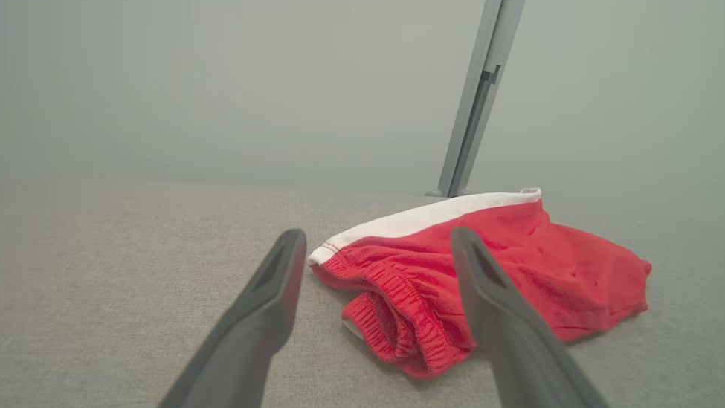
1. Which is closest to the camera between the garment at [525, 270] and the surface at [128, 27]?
The garment at [525, 270]
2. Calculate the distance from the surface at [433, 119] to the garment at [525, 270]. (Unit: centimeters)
Roughly 50.3 centimeters
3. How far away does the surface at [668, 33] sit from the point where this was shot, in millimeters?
Roughly 666 millimeters
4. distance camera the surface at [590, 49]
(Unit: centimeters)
Roughly 66.9 centimeters
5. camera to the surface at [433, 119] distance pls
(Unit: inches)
Roughly 27.1 inches
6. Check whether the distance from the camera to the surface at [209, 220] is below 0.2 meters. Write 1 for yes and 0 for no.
0
